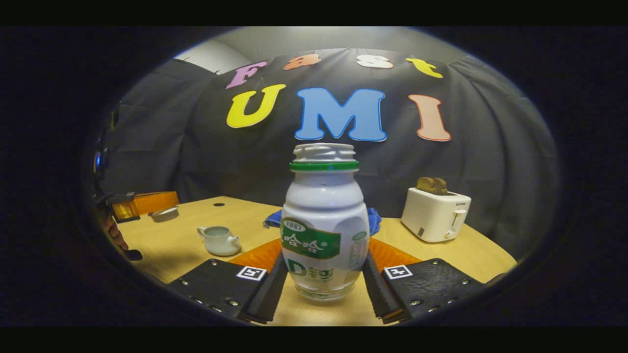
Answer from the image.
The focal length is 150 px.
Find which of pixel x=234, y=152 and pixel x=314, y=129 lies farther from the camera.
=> pixel x=234, y=152
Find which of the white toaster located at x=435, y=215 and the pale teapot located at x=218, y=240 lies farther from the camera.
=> the white toaster
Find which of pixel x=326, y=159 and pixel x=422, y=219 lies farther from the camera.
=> pixel x=422, y=219
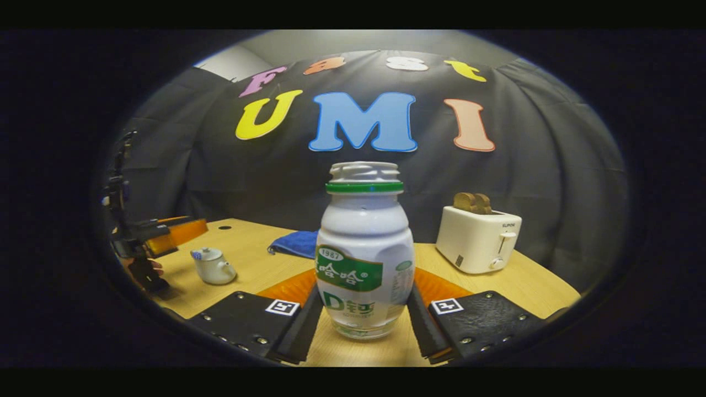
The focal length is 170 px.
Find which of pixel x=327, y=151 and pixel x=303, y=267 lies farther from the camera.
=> pixel x=327, y=151
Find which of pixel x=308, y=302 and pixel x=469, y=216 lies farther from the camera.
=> pixel x=469, y=216
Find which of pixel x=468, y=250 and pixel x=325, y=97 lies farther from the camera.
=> pixel x=325, y=97
